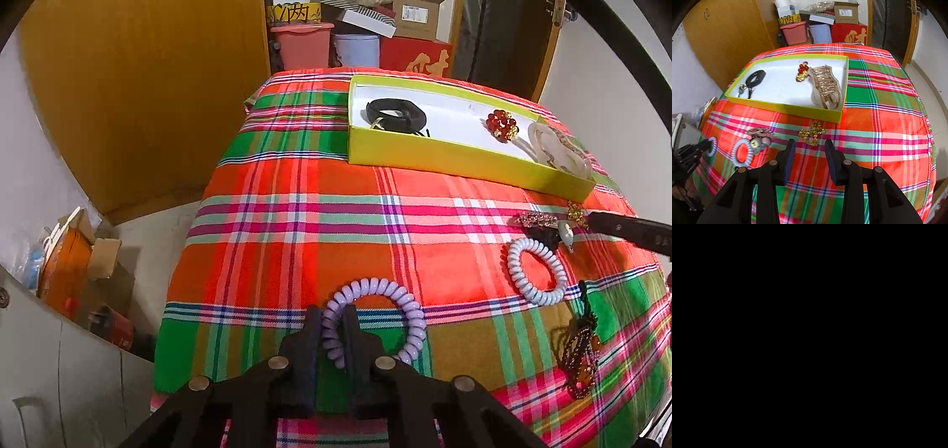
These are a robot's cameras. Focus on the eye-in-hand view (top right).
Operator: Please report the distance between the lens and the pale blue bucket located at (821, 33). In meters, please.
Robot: Estimated at 0.738 m.
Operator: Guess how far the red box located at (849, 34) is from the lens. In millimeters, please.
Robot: Estimated at 778 mm.
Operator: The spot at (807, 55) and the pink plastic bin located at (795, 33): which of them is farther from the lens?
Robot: The pink plastic bin located at (795, 33).
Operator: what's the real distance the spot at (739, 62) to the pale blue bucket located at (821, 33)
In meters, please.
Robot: 0.757 m or so.
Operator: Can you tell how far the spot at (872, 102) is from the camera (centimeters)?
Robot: 16.1 cm.
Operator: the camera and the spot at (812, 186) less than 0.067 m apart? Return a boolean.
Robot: false
